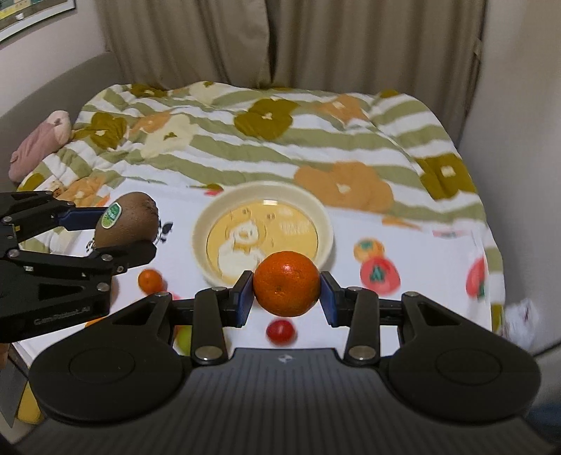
What's the camera's distance to pixel <291, 198>? Reply in plain English.
=> I'd say 408 millimetres.
Which lies at the greater depth: pixel <320, 406> or pixel <380, 116>? Reply in plain English.
=> Probably pixel <380, 116>.
Is pixel <183, 215> in excess of 200 millimetres from the lens? (yes/no)
=> Yes.
Would you say pixel <262, 106> or pixel <274, 92> is farther from the camera? Reply in plain English.
=> Probably pixel <274, 92>.
For this image, is pixel <426, 180> less than 440 millimetres away from the camera? (yes/no)
=> No.
What is the true 3D distance from pixel <291, 198> to pixel <274, 92>? Reply in plain English.
=> ~945 millimetres
